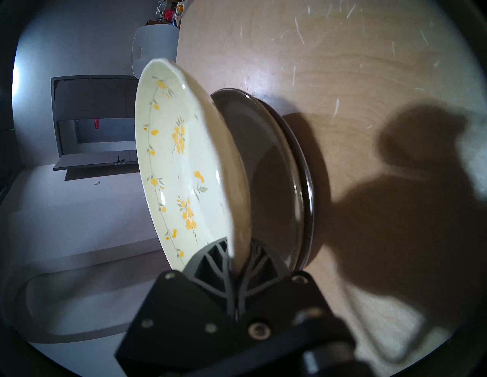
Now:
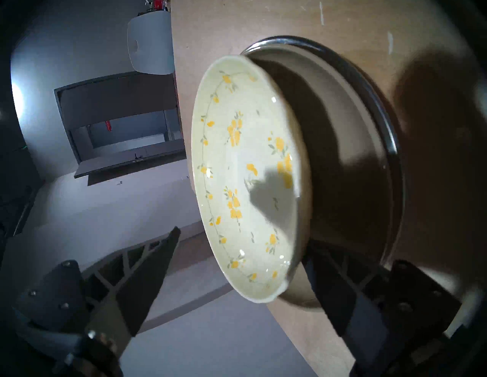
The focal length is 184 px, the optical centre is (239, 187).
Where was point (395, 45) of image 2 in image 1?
[339, 109]
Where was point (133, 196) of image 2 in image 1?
[109, 199]
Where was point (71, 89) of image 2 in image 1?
[68, 81]
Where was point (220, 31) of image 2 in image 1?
[218, 68]
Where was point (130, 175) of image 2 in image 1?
[109, 177]
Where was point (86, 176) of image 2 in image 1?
[65, 171]
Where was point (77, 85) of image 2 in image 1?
[75, 78]
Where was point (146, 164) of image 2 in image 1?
[128, 168]
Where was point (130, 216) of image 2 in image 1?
[103, 218]
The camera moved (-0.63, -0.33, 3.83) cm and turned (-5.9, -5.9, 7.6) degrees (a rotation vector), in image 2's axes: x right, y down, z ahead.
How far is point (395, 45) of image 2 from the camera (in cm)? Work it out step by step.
Same point in image 1: (339, 109)
Lens distortion: too large to triangulate
Estimated depth ≈ 7.2 cm
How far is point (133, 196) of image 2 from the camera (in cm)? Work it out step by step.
Same point in image 1: (109, 199)
Lens distortion: too large to triangulate
Estimated depth ≈ 222.1 cm
